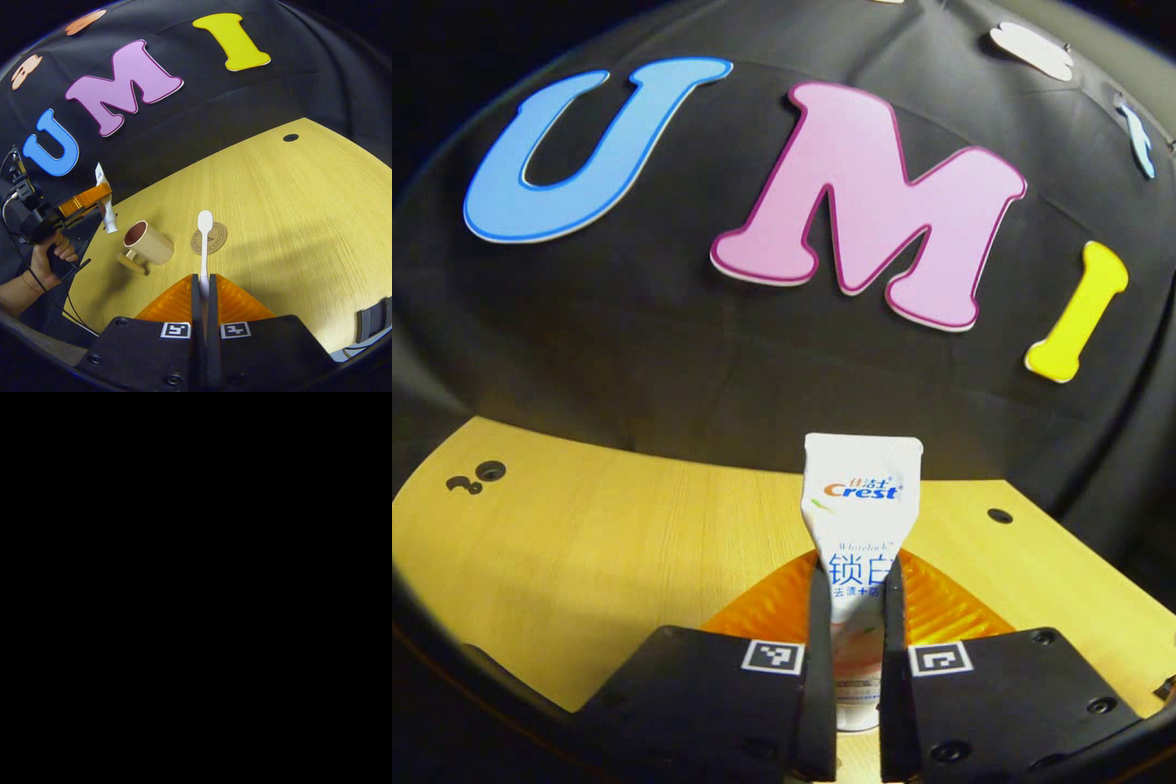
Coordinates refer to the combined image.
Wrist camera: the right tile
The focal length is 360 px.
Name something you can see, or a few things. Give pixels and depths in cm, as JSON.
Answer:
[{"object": "desk", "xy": [624, 556], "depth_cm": 31.1}, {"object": "toothpaste", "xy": [859, 518], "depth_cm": 12.2}]

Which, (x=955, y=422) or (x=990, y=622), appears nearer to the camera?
(x=990, y=622)

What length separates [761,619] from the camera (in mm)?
86

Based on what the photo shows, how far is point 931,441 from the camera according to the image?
21.08 inches

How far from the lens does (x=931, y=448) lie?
54.6cm

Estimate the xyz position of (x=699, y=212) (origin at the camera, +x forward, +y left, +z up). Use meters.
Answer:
(0.333, 0.104, 0.221)

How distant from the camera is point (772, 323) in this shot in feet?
1.363

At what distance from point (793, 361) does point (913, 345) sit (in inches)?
6.49

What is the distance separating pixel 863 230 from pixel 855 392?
0.242 metres

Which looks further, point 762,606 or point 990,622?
point 762,606

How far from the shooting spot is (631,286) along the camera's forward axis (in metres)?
0.371

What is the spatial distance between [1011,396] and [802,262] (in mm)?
428

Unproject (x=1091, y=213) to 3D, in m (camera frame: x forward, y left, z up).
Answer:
(0.339, -0.484, 0.360)

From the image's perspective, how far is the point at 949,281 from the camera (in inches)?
15.76

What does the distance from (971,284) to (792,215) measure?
260mm

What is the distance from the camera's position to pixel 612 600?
248 millimetres

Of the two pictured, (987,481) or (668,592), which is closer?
(668,592)

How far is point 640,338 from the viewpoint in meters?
0.408
